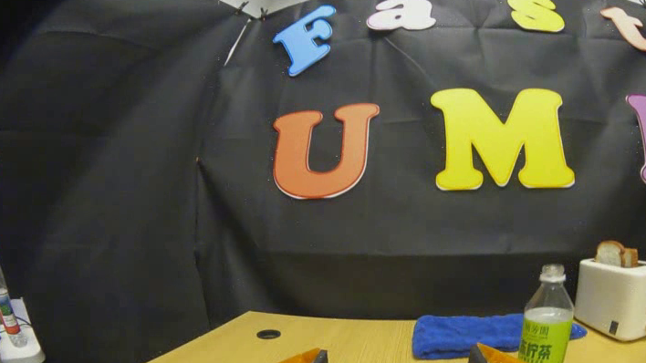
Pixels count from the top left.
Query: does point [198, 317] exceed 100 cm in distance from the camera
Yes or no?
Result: No.
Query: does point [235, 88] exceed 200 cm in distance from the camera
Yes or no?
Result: No.
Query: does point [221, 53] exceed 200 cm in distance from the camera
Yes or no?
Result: No.
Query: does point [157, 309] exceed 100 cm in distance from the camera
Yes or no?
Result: No.
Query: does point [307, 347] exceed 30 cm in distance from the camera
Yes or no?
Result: Yes.
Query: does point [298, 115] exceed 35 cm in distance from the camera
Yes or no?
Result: Yes.
